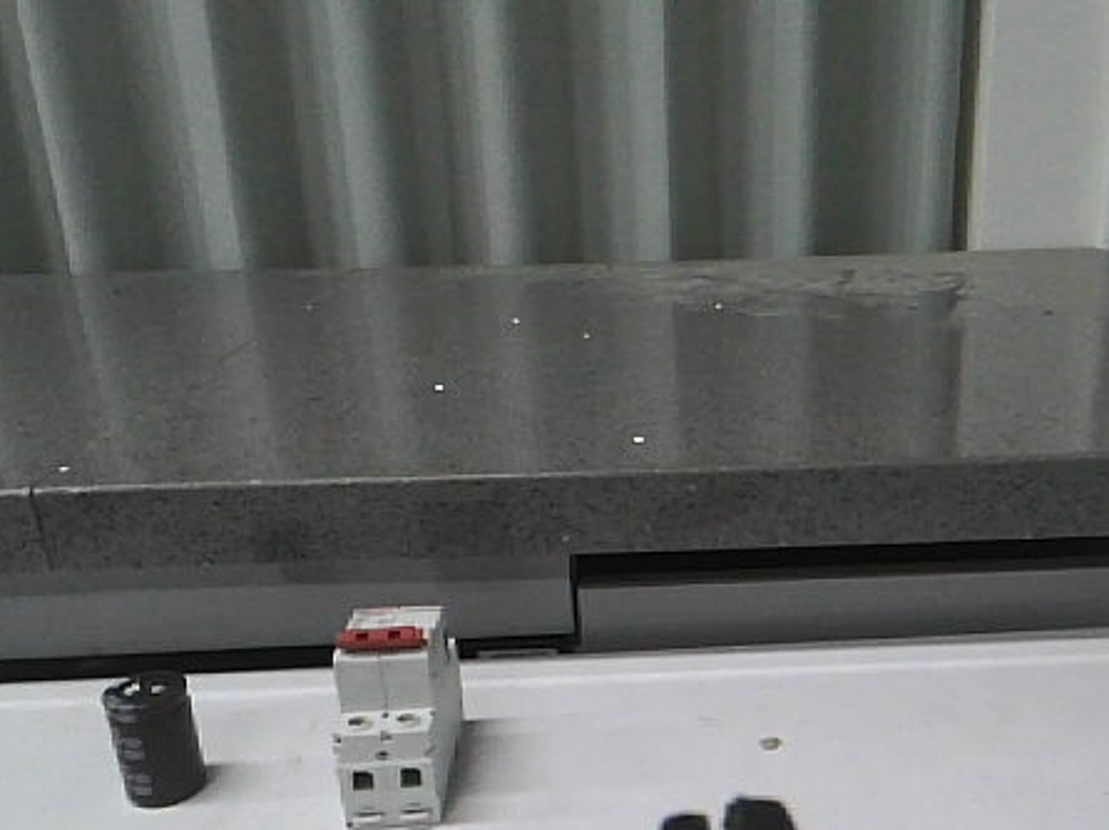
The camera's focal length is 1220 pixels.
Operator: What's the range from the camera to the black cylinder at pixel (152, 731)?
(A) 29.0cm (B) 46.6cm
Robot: (B) 46.6cm
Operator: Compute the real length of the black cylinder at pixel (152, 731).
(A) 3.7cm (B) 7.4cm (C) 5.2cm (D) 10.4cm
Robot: (C) 5.2cm
